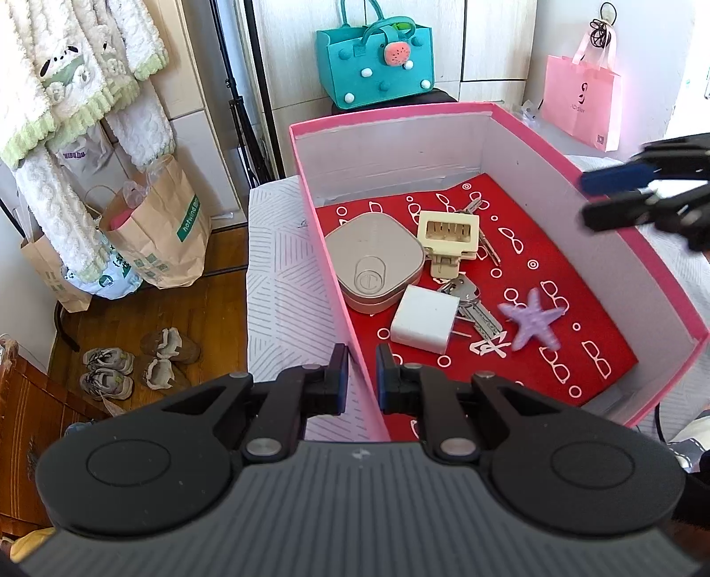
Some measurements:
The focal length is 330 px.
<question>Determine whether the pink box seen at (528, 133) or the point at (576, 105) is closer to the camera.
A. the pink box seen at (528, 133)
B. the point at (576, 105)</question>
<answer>A. the pink box seen at (528, 133)</answer>
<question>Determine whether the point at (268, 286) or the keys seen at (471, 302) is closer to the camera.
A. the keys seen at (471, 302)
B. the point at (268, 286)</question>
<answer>A. the keys seen at (471, 302)</answer>
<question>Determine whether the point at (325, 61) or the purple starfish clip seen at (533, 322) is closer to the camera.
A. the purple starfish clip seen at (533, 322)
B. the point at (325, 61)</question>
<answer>A. the purple starfish clip seen at (533, 322)</answer>
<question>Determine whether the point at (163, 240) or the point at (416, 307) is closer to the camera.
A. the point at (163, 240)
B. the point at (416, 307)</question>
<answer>B. the point at (416, 307)</answer>
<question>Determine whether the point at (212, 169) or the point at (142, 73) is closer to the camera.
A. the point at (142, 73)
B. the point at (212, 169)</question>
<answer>A. the point at (142, 73)</answer>
